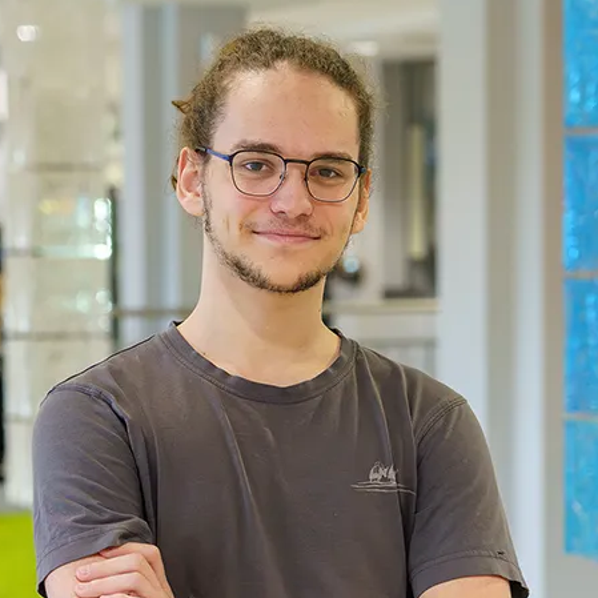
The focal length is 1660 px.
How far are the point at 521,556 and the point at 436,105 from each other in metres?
7.83

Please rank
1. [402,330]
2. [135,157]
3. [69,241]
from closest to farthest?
[69,241], [135,157], [402,330]

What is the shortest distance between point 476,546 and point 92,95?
5.03 metres

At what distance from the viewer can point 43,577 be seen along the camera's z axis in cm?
168

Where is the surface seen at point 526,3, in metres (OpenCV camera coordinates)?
(0.97, -1.26, 7.11)

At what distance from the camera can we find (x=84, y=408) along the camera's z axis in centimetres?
171

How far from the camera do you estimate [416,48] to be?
43.3 feet

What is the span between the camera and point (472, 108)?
7206 mm

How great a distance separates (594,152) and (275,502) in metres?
3.96

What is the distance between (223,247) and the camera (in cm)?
179

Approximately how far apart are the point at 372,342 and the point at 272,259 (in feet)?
24.8

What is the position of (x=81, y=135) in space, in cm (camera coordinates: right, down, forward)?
(-87, -65, 663)

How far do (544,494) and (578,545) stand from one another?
1336 mm

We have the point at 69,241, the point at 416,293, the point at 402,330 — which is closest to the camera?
the point at 69,241

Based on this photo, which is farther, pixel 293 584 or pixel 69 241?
pixel 69 241

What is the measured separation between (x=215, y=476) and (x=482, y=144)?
18.3 feet

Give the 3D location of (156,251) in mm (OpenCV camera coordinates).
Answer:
(-888, -299, 10332)

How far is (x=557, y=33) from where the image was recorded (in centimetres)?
704

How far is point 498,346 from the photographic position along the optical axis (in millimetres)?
7206

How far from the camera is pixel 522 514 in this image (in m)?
7.18

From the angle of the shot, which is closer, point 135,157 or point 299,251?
point 299,251

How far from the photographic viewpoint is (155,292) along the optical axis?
10.3 m
